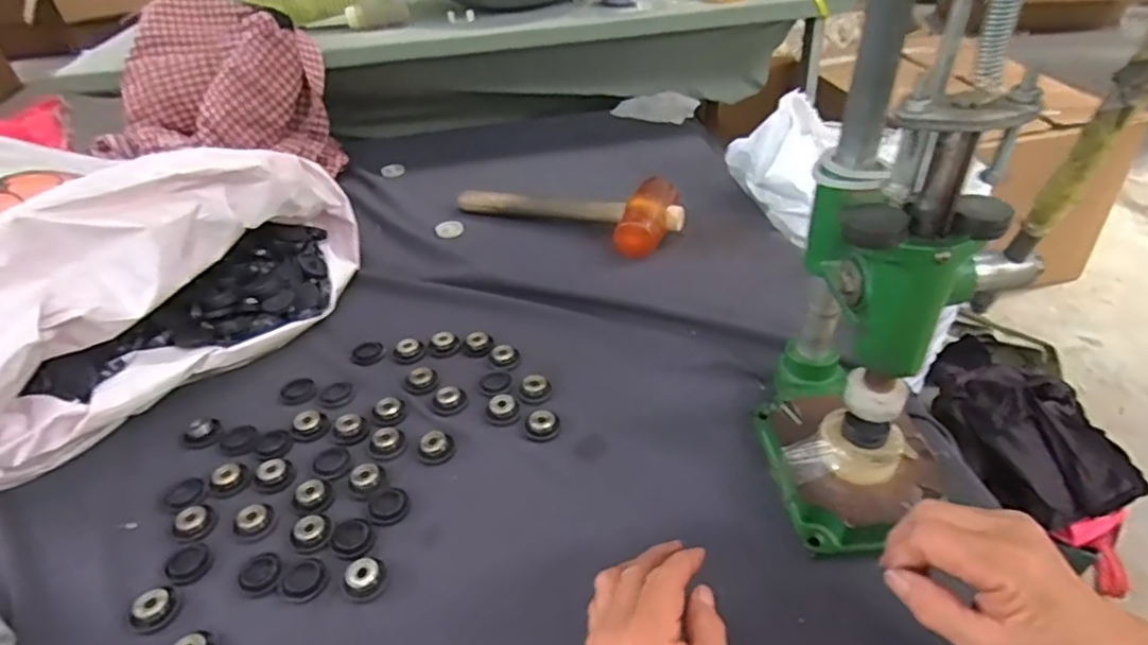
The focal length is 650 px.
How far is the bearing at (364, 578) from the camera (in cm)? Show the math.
Opposite edges: (364, 556), (364, 599)
True span ≈ 3.1 cm
Apparent span = 599 - 556 = 43 px
Depth = focal length × true span / apparent span = 650 × 3.1 / 43 = 46.9 cm
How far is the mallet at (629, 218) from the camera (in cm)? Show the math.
Opposite edges: (459, 208), (678, 192)
True span ≈ 28.2 cm
Apparent span = √((678 - 459)² + (208 - 192)²) = 220 px
Depth = focal length × true span / apparent span = 650 × 28.2 / 220 = 83.3 cm
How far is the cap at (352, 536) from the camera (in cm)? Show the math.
Opposite edges: (330, 538), (374, 538)
True span ≈ 3.3 cm
Apparent span = 374 - 330 = 44 px
Depth = focal length × true span / apparent span = 650 × 3.3 / 44 = 48.8 cm
